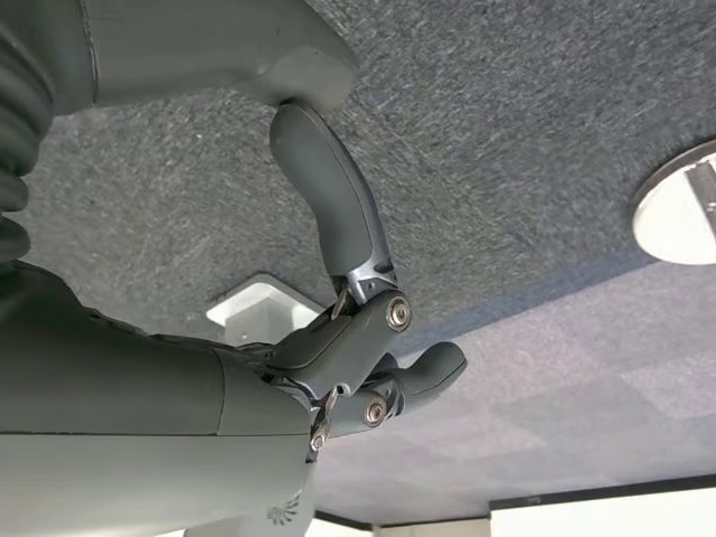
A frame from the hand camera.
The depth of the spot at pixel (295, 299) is 1.40 m.
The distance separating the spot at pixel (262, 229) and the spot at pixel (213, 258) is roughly 0.21 m.
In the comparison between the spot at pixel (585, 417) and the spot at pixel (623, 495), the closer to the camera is the spot at pixel (585, 417).
